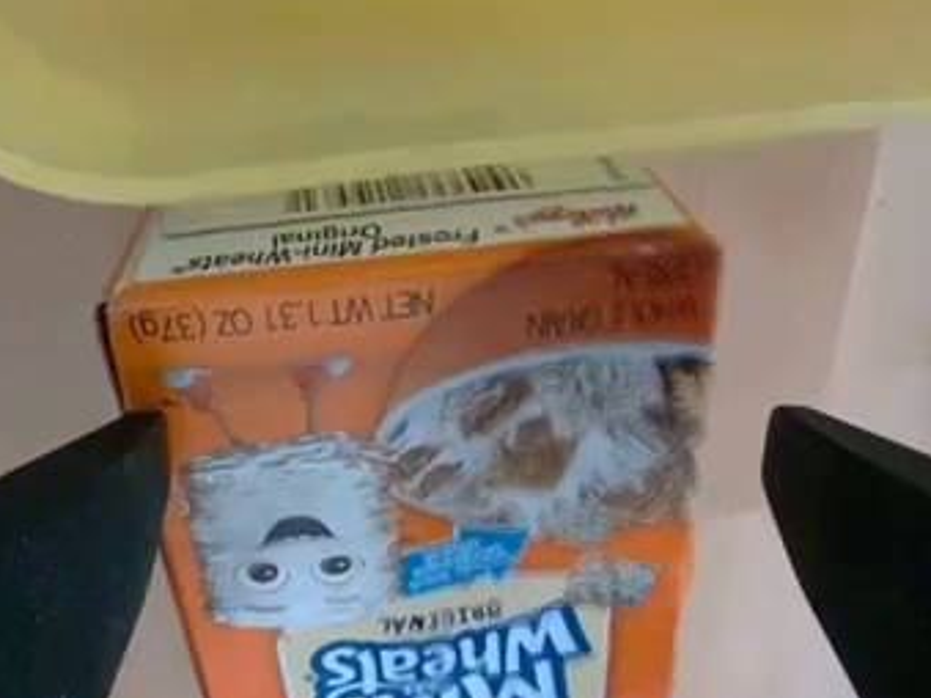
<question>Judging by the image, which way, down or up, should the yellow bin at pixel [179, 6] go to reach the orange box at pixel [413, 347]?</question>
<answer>down</answer>
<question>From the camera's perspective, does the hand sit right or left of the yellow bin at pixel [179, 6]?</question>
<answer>right</answer>
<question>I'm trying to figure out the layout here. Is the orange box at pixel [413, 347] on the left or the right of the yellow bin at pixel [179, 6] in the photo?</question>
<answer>right</answer>
